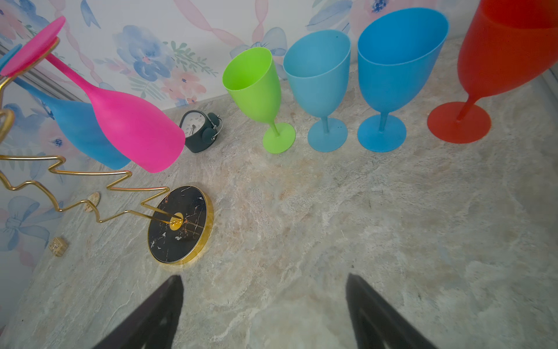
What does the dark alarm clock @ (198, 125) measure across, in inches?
About 4.0 inches.
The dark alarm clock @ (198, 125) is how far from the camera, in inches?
Its depth is about 18.5 inches.
